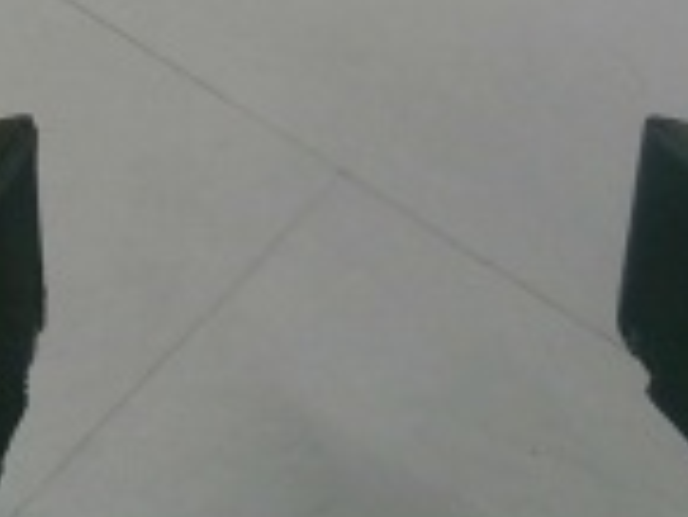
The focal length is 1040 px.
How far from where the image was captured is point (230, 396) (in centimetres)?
16.2

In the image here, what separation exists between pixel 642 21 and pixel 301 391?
101mm

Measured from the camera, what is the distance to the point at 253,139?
18.7cm

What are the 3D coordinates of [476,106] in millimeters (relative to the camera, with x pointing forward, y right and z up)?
(191, 24, 28)

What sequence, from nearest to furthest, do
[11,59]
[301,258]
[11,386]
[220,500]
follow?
1. [11,386]
2. [220,500]
3. [301,258]
4. [11,59]

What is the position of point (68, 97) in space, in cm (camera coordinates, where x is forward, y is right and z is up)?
(19.1, -5.3, 3.1)

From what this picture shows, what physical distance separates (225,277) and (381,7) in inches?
2.66

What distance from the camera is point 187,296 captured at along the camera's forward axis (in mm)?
170

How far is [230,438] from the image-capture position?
0.158 m

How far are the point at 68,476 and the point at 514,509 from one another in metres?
0.065

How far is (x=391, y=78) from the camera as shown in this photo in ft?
0.639

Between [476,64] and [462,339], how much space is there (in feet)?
0.190

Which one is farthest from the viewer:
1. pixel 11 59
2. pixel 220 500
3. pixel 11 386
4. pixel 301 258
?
pixel 11 59

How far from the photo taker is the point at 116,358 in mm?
164

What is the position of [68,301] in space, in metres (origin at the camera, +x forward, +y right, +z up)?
(0.169, -0.046, -0.007)

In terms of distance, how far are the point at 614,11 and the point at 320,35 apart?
0.058 meters

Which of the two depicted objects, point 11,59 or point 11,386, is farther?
point 11,59

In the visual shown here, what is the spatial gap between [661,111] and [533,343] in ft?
0.179

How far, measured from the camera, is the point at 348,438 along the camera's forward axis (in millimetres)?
159

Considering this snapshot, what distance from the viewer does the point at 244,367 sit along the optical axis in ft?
0.539

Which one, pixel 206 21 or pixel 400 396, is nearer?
pixel 400 396

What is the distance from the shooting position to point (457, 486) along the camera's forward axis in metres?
0.156

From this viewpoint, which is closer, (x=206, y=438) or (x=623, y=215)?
(x=206, y=438)
